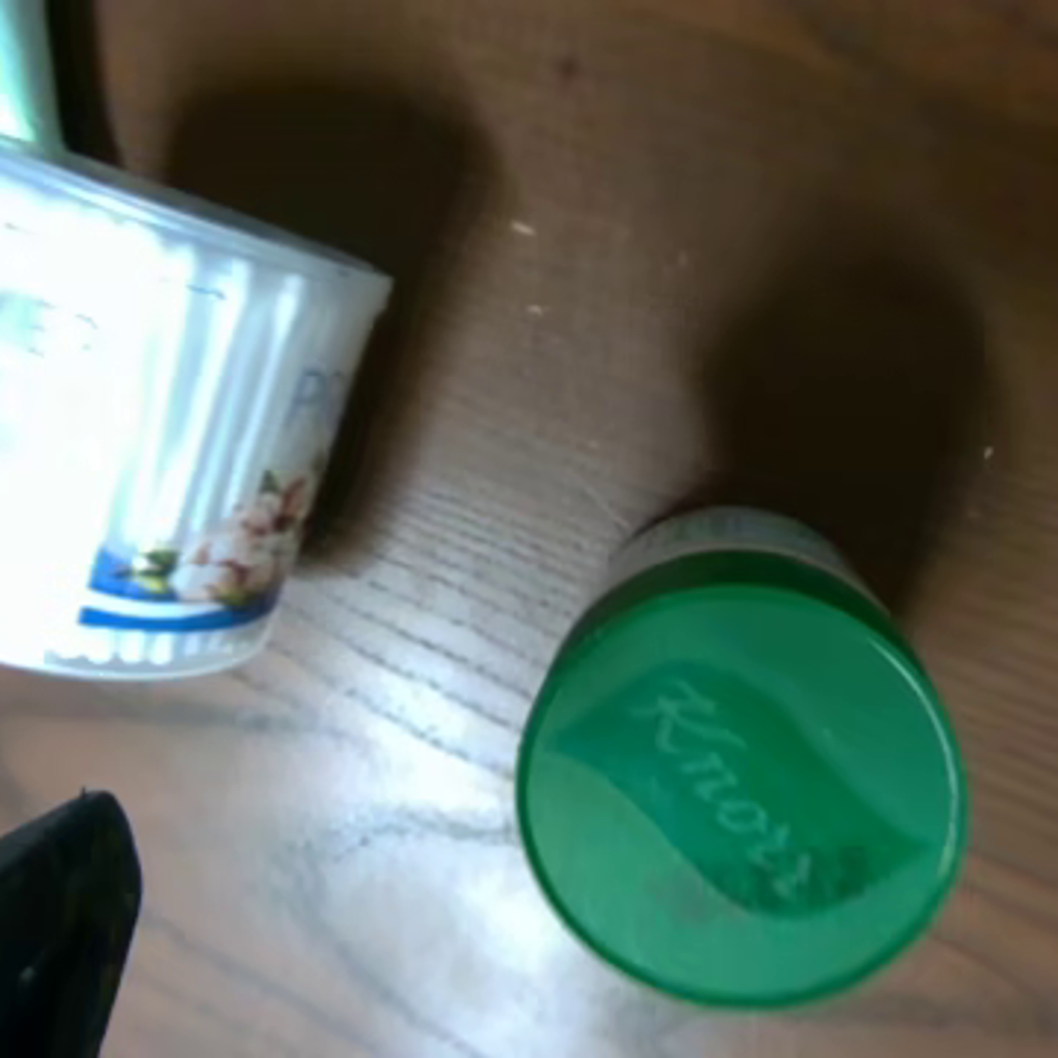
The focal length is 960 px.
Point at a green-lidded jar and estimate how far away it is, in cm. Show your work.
Pixel: (742, 783)
Edges: (563, 912), (902, 635)
Span in the image = sqrt((902 - 563)^2 + (912 - 635)^2) = 438 px
Actual span ≈ 6.3 cm
Depth = focal length * actual span / span in the image = 960 * 6.3 / 438 = 13.8 cm
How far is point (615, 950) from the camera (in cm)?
14.0
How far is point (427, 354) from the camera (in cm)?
21.8
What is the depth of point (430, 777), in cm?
23.3
